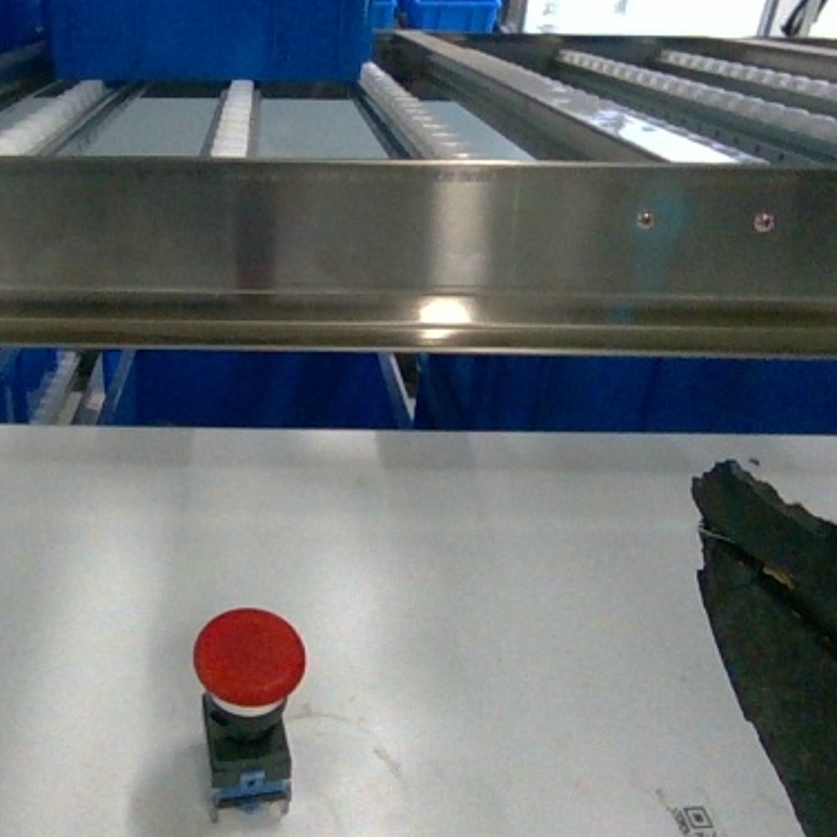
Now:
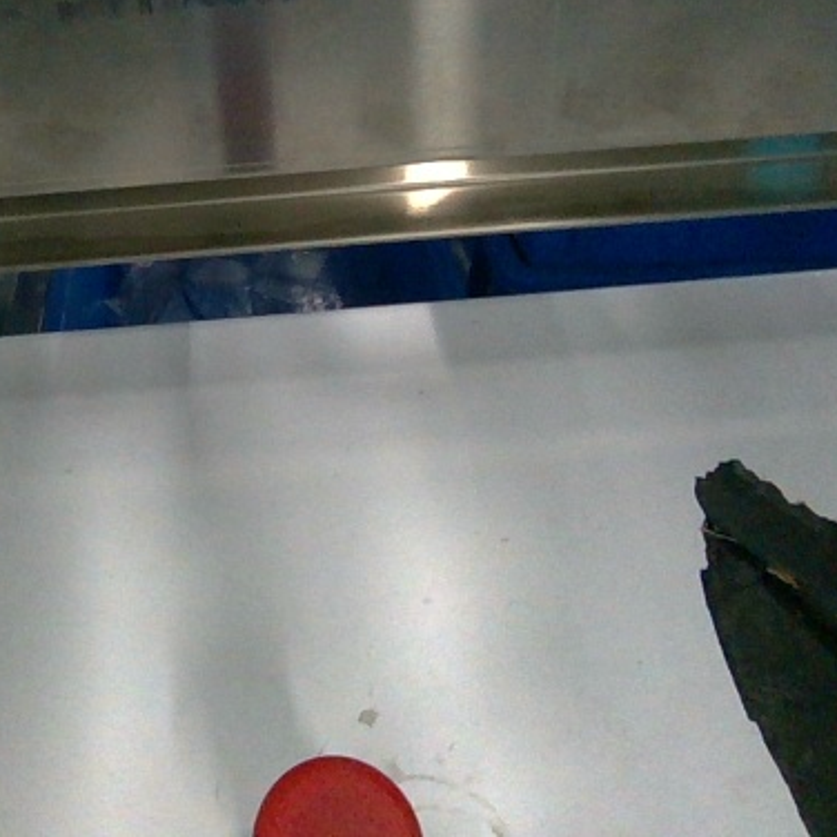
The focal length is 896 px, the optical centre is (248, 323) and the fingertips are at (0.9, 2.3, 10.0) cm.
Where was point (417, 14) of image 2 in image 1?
[381, 196]
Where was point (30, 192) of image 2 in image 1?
[97, 289]
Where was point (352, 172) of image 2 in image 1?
[331, 298]
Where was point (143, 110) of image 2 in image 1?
[184, 243]
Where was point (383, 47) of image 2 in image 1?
[363, 216]
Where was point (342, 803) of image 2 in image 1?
[250, 634]
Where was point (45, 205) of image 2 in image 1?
[105, 307]
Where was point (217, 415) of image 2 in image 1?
[206, 484]
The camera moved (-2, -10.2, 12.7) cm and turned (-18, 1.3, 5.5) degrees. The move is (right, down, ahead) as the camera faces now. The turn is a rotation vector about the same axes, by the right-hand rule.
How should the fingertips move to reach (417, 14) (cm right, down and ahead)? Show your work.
Same point in image 1: (381, 196)
Lens distortion: small
Without the rotation = (381, 196) rotated by (18, -1.3, -5.5) degrees = (344, -127)
Parallax in y = -127 − 14 = -141 px
Pixels from centre = -127 − 323 = -450 px
Depth = (focal length × move down − pixels from centre × move ahead) / parallax = (896 × (-10.2) − (-450) × 12.7) / (-141) = (-9139.2 − (-5715)) / (-141) = -3424.2 / (-141) = 24.3 cm
Right of the camera = (x − centre x) × depth / focal length = (417 − 248) × 24.3 / 896 = 4.6 cm
Down from the camera = (y − centre y) × depth / focal length = (14 − 323) × 24.3 / 896 = -8.4 cm
From the fingertips = (right, down, depth) − fingertips = (4.6, -8.4, 24.3) − (0.9, 2.3, 10.0) = (3.7, -10.7, 14.3) cm
Would the fingertips close on that exact spot? no
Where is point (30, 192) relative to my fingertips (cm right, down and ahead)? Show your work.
Same point in image 1: (97, 289)
Lens distortion: small
Without the rotation = (97, 289) rotated by (18, -1.3, -5.5) degrees = (49, 11)
Parallax in y = 11 − 192 = -181 px
Pixels from centre = 11 − 323 = -312 px
Depth = (focal length × move down − pixels from centre × move ahead) / parallax = (896 × (-10.2) − (-312) × 12.7) / (-181) = (-9139.2 − (-3962.4)) / (-181) = -5176.8 / (-181) = 28.6 cm
Right of the camera = (x − centre x) × depth / focal length = (30 − 248) × 28.6 / 896 = -7.0 cm
Down from the camera = (y − centre y) × depth / focal length = (192 − 323) × 28.6 / 896 = -4.2 cm
From the fingertips = (right, down, depth) − fingertips = (-7.0, -4.2, 28.6) − (0.9, 2.3, 10.0) = (-7.9, -6.5, 18.6) cm
Would the fingertips close on that exact spot? no
